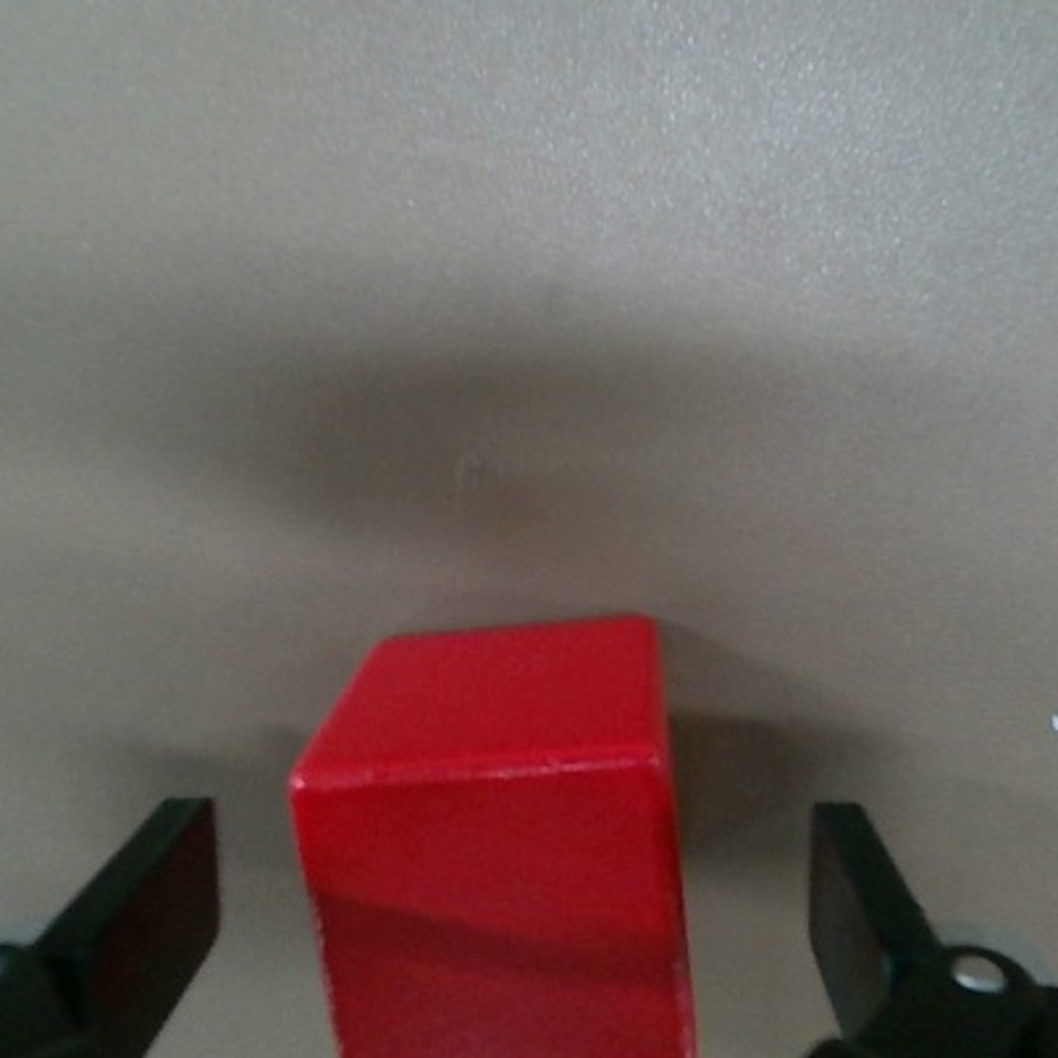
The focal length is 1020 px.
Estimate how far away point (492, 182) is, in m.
0.158
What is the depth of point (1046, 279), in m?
0.158
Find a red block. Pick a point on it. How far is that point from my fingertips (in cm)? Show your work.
Where the fingertips would meet: pixel (516, 826), depth ≈ 16.4 cm
Red block: pixel (481, 791), depth ≈ 12.8 cm
Ahead = object depth - fingertip depth = 12.8 - 16.4 = -3.6 cm
Right of the fingertips ≈ -0.2 cm
Down from the fingertips ≈ -1.8 cm
Distance = sqrt(ahead^2 + right^2 + down^2) = sqrt((-3.6)^2 + (-0.2)^2 + (-1.8)^2) = 4.0 cm
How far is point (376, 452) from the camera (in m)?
0.168
